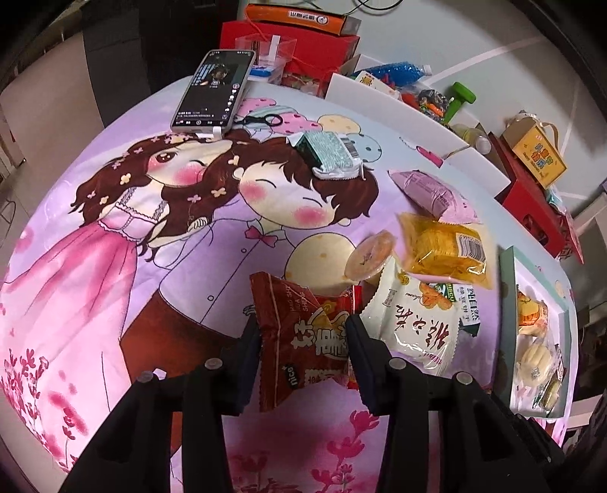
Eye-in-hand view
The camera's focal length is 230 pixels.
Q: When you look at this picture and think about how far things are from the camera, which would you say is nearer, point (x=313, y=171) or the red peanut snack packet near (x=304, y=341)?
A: It's the red peanut snack packet near (x=304, y=341).
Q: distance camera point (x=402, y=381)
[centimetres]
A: Estimated at 6.4 centimetres.
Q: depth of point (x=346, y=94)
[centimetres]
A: Roughly 32.5 centimetres.
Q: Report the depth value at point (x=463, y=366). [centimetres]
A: I'd say 17.2 centimetres.
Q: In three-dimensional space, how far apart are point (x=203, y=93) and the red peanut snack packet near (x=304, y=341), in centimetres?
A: The distance is about 29.9 centimetres.
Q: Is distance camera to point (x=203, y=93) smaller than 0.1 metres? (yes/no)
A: no
